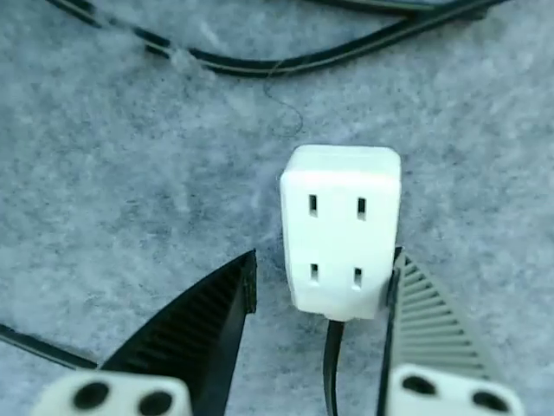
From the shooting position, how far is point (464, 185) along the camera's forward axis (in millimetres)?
108

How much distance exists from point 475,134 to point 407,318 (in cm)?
5.0

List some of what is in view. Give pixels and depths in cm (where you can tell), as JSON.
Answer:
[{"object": "grey counter", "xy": [131, 156], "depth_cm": 11.0}, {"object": "black cord", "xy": [329, 373]}]

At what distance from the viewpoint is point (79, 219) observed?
0.12m

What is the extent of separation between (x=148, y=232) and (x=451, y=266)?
95 millimetres

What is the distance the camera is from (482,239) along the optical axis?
116mm

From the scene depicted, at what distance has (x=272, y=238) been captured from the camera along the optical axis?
0.12 metres

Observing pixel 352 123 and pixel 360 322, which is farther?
pixel 360 322

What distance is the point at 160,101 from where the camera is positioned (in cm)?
10.1

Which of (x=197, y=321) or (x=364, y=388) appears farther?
(x=364, y=388)

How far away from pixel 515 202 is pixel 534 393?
9.3 cm

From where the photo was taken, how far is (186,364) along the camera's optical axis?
8.5 cm

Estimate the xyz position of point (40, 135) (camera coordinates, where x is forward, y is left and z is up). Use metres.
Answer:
(0.108, 0.066, 0.020)

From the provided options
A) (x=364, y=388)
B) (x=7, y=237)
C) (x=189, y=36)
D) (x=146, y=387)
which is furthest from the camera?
(x=364, y=388)

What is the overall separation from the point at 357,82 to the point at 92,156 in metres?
0.07

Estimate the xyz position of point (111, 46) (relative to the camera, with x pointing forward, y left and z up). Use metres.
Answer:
(0.095, 0.040, 0.039)

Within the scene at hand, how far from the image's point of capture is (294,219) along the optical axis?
102 mm

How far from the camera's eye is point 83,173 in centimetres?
11.4
